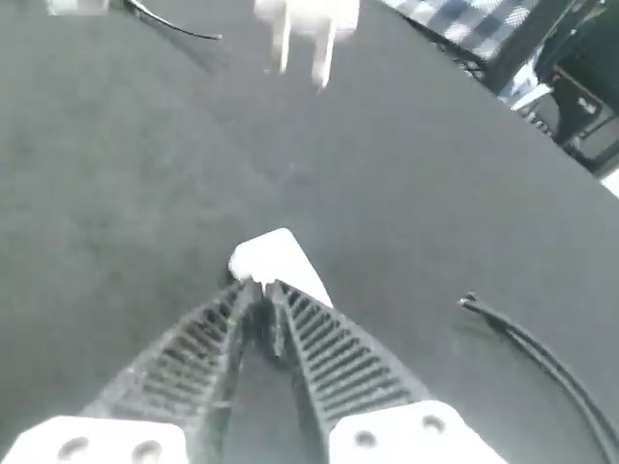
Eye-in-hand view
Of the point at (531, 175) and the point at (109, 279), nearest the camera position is the point at (109, 279).
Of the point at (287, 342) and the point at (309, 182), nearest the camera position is the point at (287, 342).
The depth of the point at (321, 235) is 25 centimetres.
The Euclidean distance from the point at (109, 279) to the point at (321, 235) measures 11 centimetres.
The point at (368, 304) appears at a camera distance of 24 centimetres.
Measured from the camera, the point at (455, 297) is 26 centimetres away.
